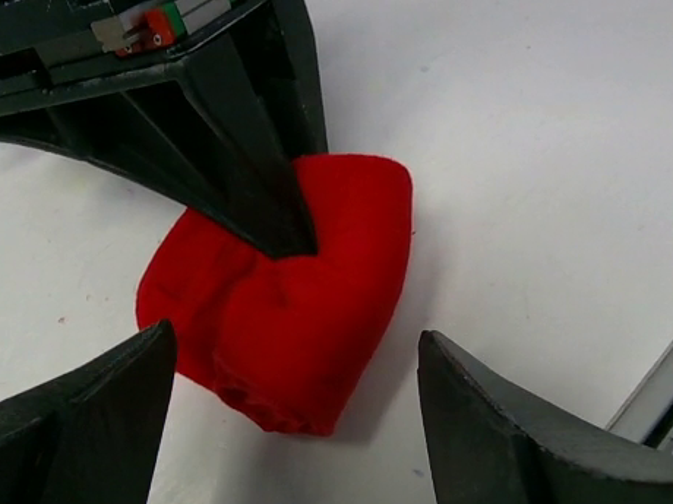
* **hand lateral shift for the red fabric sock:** 5 millimeters left
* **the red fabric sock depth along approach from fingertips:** 6 millimeters
